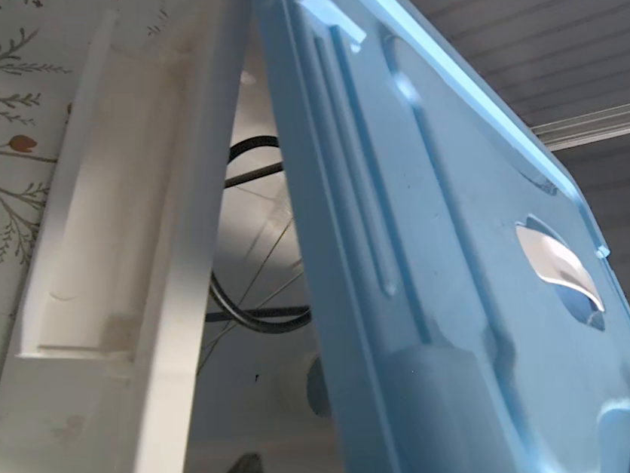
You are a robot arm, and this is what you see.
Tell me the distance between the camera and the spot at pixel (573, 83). 71.1 centimeters
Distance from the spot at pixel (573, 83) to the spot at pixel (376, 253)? 74.5 centimeters
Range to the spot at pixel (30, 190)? 30.3 centimeters
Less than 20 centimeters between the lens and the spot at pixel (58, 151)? no
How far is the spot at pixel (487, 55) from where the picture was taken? 66.1 centimeters
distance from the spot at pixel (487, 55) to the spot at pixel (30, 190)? 56.1 centimeters
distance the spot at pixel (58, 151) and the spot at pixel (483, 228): 24.1 centimeters
